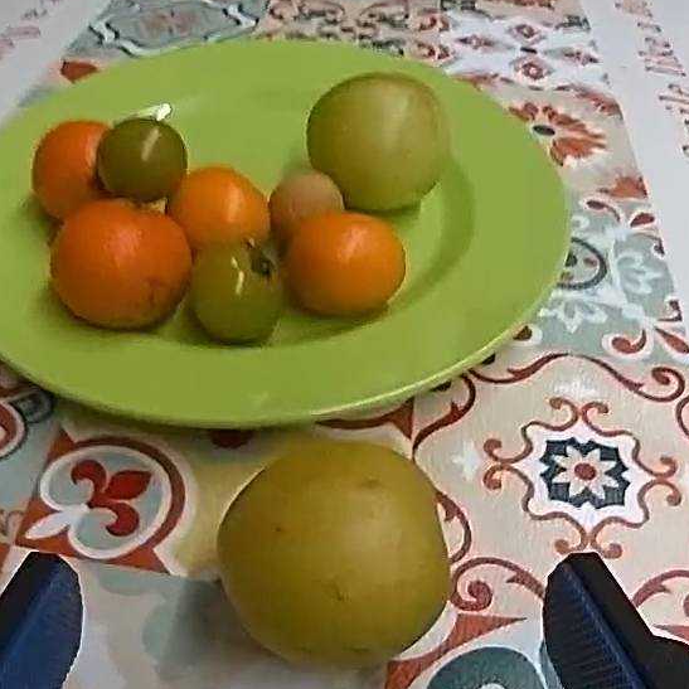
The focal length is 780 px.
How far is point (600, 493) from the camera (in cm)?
20.2
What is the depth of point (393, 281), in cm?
22.7
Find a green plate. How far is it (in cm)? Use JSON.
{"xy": [466, 316], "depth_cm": 22.3}
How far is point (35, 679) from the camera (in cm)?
9.6
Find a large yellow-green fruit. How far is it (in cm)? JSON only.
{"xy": [334, 552], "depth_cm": 14.3}
